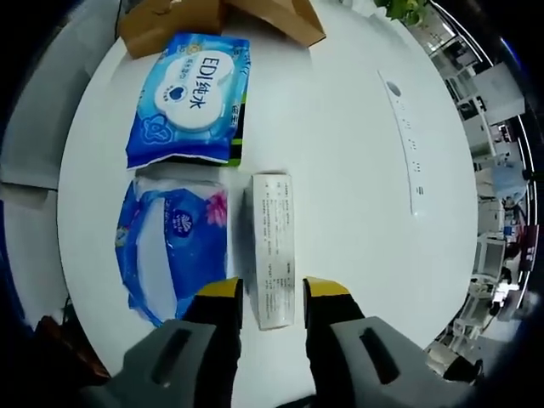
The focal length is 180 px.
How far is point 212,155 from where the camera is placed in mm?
136

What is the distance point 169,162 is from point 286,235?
14.0 cm

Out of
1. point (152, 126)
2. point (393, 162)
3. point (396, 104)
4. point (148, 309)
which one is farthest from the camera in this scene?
point (396, 104)

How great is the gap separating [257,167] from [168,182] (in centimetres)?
9.0

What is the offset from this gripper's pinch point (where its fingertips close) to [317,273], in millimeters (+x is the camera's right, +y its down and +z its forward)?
(39, 27, 59)

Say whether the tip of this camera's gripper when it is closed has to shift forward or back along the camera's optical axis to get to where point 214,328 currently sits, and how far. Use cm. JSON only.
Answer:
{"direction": "back", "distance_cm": 7.3}

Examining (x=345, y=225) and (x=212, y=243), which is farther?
(x=345, y=225)

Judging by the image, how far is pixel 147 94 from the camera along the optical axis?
0.124 metres

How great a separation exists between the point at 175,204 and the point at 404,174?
0.995 feet

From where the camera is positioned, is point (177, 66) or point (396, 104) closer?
point (177, 66)

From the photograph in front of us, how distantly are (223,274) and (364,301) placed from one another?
197 mm

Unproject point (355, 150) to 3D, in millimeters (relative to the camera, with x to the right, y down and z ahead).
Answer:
(108, -65, 209)

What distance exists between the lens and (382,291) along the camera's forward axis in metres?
0.205

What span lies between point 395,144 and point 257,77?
23.1 cm

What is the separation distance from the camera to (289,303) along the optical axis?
11.5 centimetres

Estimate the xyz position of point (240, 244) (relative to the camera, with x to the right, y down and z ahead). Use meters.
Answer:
(-0.032, 0.043, 0.173)

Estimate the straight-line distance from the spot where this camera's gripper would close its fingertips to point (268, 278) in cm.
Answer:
2.0

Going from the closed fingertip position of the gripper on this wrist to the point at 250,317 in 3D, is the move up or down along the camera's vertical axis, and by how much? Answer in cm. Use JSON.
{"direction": "down", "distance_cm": 7.5}

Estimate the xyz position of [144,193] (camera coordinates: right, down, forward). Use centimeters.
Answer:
(-10.1, -0.6, 11.6)

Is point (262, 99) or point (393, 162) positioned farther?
point (393, 162)

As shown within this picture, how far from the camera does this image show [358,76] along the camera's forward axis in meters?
0.230

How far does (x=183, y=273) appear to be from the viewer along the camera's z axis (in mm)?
103

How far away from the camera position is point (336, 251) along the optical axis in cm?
19.3

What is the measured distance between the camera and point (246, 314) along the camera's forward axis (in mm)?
168

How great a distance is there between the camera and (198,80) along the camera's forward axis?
0.138m

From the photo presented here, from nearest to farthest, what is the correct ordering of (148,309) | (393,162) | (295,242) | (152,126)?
(148,309) < (152,126) < (295,242) < (393,162)

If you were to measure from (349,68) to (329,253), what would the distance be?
0.991 feet
